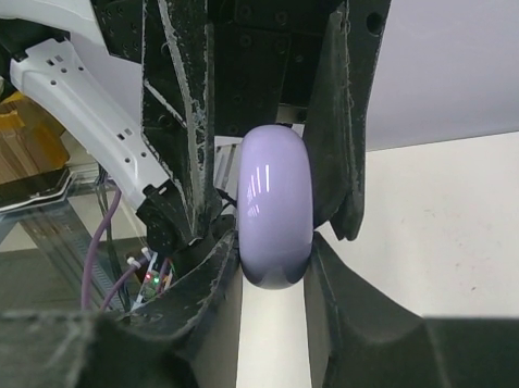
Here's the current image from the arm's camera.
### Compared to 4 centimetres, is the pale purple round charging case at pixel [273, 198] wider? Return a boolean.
false

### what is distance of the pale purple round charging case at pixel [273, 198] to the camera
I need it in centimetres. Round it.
About 11 centimetres.

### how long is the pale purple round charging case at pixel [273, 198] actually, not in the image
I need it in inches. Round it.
It's 2 inches long.

